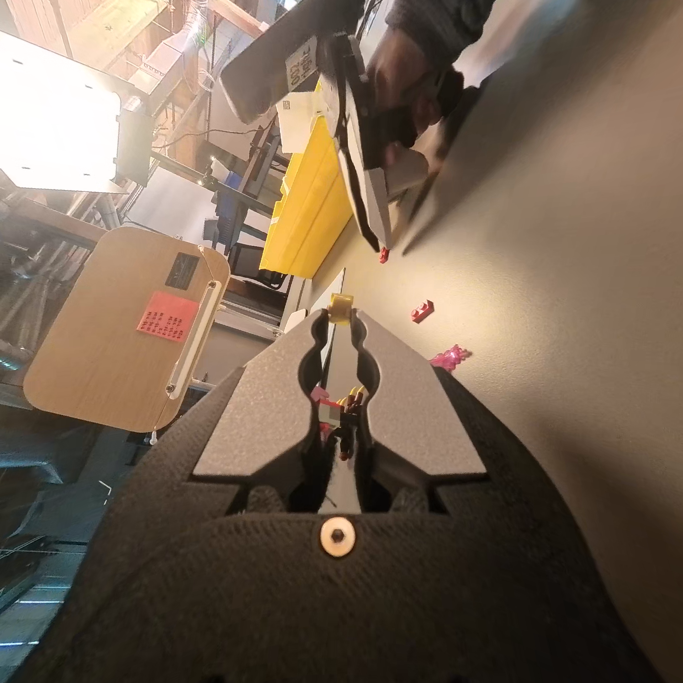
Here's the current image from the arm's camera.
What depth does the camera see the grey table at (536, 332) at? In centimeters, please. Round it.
12 centimeters from the camera.
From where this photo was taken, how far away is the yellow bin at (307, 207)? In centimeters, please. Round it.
About 43 centimeters.
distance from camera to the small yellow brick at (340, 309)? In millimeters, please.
Around 142 millimeters.
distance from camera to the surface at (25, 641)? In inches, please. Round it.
Close to 156 inches.
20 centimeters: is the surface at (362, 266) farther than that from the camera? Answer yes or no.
yes
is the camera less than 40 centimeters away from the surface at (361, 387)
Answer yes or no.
yes
